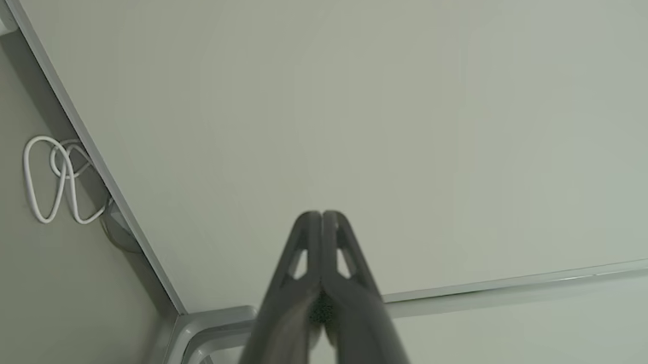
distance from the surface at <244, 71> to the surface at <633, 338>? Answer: 102.2cm
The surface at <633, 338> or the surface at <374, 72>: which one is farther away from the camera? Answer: the surface at <633, 338>
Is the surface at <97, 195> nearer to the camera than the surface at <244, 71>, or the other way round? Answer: the surface at <244, 71>
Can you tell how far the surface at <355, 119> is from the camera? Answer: 70.0cm
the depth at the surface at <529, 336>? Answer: 92.2cm
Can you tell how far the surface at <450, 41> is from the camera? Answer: 63.5cm
